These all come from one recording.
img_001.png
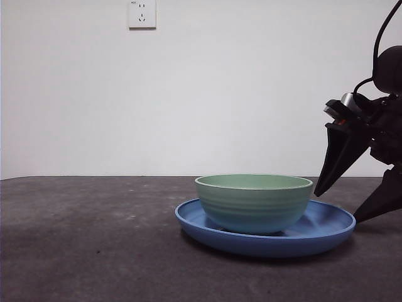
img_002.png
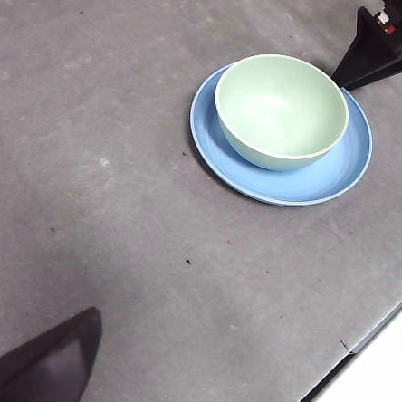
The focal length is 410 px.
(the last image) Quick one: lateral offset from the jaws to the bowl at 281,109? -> 0.03 m right
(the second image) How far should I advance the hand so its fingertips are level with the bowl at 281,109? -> approx. 0.39 m
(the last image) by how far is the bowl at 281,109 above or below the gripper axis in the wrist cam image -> 0.02 m up
